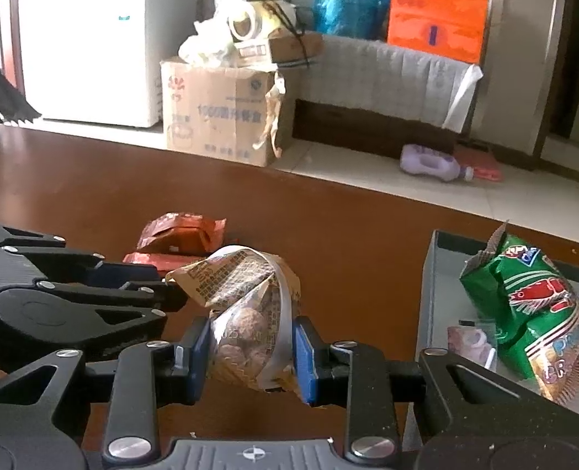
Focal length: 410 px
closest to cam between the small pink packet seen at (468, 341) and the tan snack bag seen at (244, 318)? tan snack bag
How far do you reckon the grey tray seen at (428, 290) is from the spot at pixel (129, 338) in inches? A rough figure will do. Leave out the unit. 8
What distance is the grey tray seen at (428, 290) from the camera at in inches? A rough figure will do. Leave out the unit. 11
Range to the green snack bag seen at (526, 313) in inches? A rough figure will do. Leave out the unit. 9
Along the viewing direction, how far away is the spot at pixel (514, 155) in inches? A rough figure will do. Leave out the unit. 78
